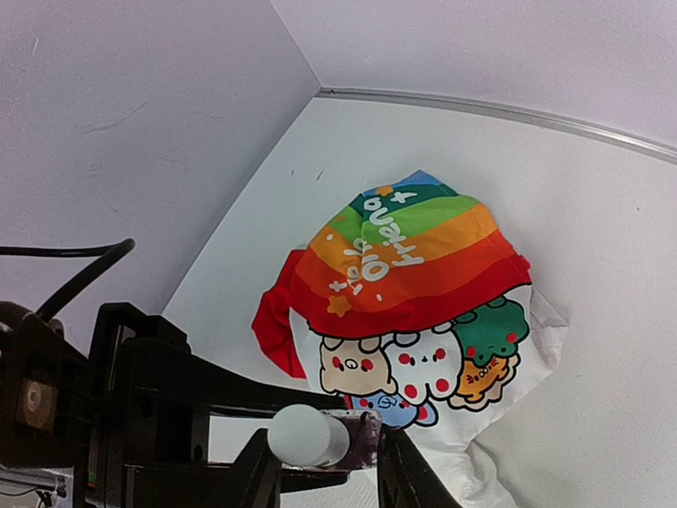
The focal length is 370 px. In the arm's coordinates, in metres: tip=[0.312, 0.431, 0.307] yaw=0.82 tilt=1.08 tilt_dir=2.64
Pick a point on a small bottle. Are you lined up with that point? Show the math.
Small bottle: at (334, 439)
Going straight down, the gripper lands at: (338, 437)
Error right in the image ≈ 0.004 m
Error up in the image ≈ -0.001 m
Image right, in the arm's axes = (cos(yaw), sin(yaw)) = (cos(0.82), sin(0.82)) = (0.682, 0.731)
Image up, in the arm's axes = (-sin(yaw), cos(yaw)) = (-0.731, 0.682)
Move = error right × image right + error up × image up = 0.004 × (0.682, 0.731) + (-0.001) × (-0.731, 0.682) = (0.003, 0.002) m
New position = tip + move = (0.312, 0.431) + (0.003, 0.002) = (0.315, 0.433) m
Distance to move = √(0.003² + 0.002²) = 0.004 m
Lined up (within 0.02 m)? 0.004 < 0.02, so yes
